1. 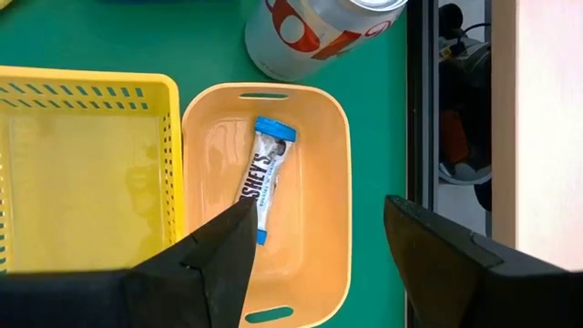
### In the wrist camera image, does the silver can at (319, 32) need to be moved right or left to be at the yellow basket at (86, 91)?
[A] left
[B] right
[A] left

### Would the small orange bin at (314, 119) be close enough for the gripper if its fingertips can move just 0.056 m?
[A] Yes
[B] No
[B] No

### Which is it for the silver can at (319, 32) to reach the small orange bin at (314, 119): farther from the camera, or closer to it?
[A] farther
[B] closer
[A] farther

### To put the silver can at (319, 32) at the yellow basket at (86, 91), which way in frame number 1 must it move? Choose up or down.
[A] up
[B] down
[B] down

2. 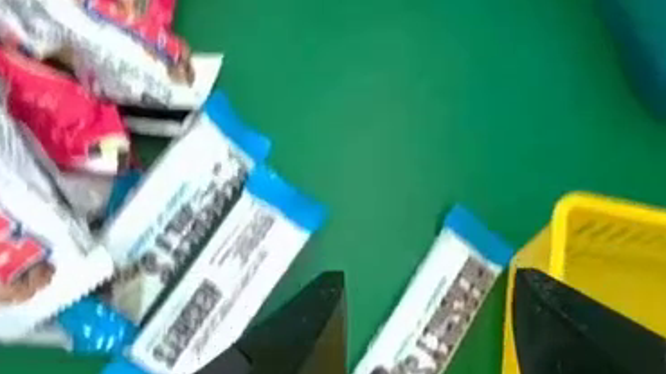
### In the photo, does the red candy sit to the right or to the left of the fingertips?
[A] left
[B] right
[A] left

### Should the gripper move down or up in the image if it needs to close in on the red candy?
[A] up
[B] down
[A] up

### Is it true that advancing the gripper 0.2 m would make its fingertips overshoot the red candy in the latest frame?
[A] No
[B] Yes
[B] Yes

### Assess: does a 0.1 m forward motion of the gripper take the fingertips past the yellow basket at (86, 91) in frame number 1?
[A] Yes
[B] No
[A] Yes

